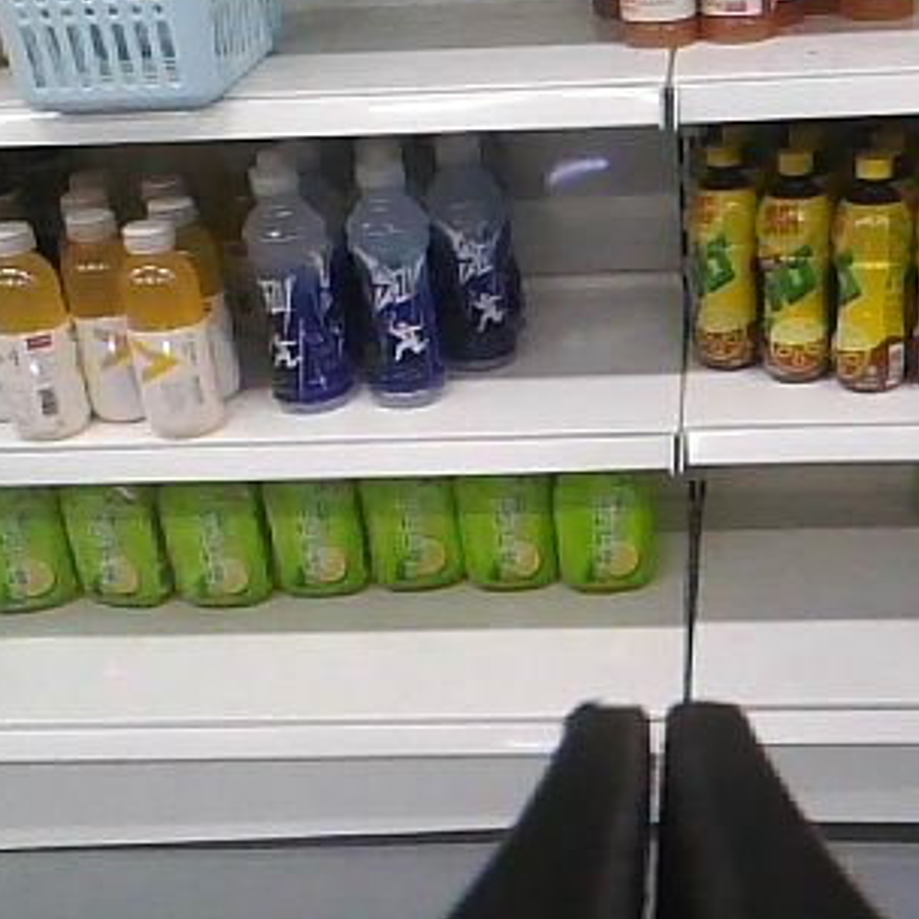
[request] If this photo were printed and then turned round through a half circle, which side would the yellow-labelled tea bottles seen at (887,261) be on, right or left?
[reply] left
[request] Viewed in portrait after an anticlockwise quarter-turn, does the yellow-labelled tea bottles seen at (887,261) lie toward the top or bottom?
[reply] top
